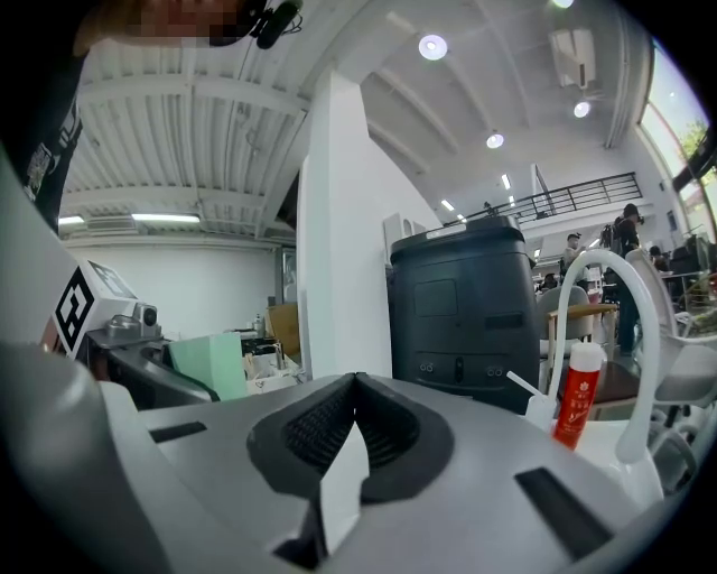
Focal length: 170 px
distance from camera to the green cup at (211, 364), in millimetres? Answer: 91 mm
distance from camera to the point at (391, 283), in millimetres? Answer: 759 mm
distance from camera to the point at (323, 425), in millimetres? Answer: 68 mm
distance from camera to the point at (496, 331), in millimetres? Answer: 431 mm
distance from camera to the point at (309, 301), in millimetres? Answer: 618 mm
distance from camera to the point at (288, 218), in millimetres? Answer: 2668 mm
